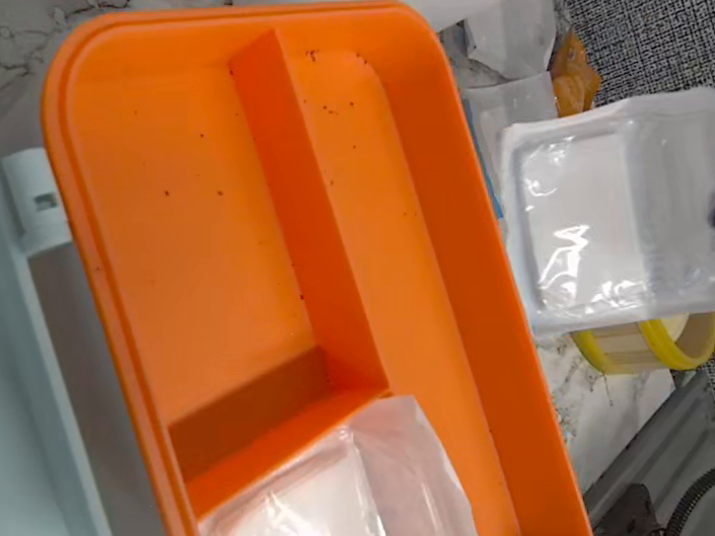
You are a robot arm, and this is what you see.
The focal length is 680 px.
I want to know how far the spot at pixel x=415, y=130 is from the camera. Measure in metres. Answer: 0.247 m
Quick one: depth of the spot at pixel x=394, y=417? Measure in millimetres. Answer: 196 mm
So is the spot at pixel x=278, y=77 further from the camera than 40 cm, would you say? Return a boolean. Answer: false
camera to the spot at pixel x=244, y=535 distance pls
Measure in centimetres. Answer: 17.5 cm
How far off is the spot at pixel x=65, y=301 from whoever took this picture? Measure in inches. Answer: 5.4 in
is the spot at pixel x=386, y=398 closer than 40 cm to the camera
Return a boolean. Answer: true
